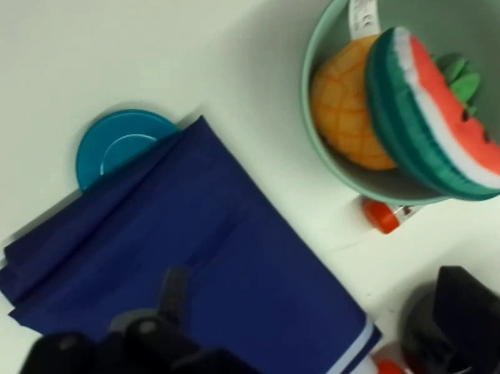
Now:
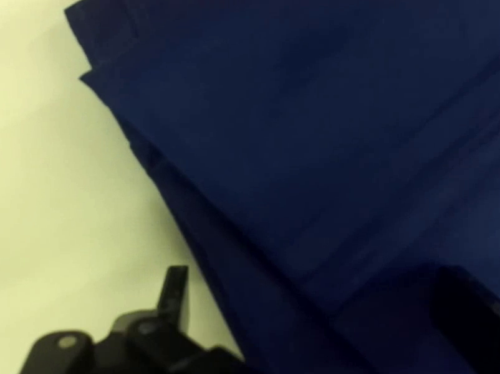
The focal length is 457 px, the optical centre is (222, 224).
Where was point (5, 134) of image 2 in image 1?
out of view
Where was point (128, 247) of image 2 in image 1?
hidden
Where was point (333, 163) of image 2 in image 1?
[112, 319]
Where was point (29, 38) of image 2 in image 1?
out of view
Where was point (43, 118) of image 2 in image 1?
out of view
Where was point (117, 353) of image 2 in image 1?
on the gripper
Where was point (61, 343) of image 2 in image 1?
on the gripper
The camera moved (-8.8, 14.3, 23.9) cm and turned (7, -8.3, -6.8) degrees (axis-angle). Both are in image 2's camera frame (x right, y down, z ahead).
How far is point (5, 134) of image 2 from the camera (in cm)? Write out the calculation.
Same point in image 1: out of view, so can't triangulate
Estimated depth ≈ 18.5 cm
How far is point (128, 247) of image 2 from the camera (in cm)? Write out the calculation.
Same point in image 1: hidden, so can't triangulate
Estimated depth ≈ 18.6 cm
